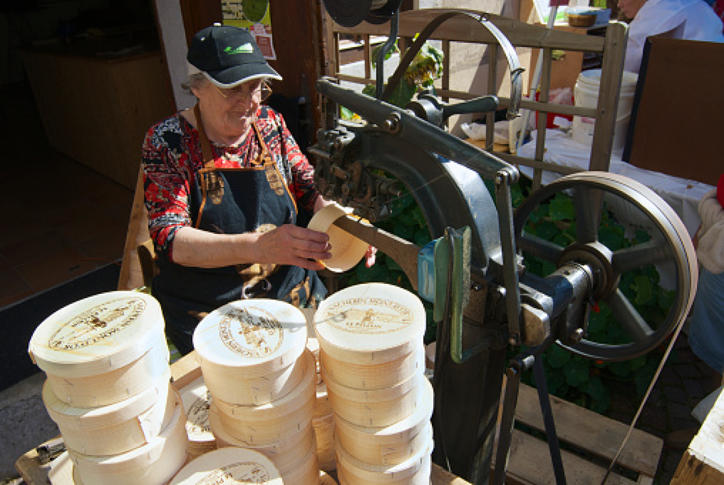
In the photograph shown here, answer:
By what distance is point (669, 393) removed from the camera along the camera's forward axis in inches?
126

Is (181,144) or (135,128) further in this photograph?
(135,128)

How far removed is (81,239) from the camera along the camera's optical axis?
511 centimetres

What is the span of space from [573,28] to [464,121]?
4.45ft

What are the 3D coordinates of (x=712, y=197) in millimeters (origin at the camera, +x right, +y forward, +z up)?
(1785, 2660, 228)

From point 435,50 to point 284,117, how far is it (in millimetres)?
1102

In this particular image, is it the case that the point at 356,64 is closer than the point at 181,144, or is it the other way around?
the point at 181,144

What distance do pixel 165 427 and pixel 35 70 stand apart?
24.6 feet

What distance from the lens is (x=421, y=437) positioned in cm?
121

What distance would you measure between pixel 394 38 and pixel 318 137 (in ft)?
1.13

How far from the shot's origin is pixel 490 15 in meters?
2.73

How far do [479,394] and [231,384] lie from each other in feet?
2.24

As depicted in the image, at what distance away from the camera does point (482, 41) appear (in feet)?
8.89

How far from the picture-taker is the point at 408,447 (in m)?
1.18

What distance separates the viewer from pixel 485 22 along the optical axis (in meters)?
1.22

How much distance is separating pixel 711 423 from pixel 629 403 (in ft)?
7.68

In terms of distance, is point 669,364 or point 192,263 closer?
point 192,263

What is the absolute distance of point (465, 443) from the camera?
58.6 inches

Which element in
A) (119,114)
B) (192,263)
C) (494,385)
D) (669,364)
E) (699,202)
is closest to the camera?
(494,385)

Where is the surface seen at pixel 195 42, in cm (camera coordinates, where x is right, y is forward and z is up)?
(-63, 198, 76)

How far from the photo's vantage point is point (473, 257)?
127 cm

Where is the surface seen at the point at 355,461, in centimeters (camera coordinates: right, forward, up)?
(-1, 119, -50)

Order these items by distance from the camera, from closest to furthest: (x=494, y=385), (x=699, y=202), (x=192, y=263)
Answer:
(x=494, y=385), (x=192, y=263), (x=699, y=202)
